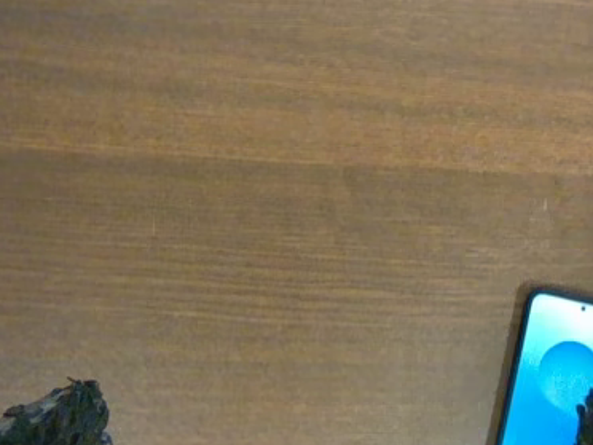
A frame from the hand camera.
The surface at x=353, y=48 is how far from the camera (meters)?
0.351
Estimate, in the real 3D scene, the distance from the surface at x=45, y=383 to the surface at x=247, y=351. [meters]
0.125
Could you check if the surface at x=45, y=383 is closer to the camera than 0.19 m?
no
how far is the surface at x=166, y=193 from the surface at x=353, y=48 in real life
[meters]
0.157
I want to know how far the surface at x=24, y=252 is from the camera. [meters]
0.340
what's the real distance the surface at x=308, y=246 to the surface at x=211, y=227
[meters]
0.064
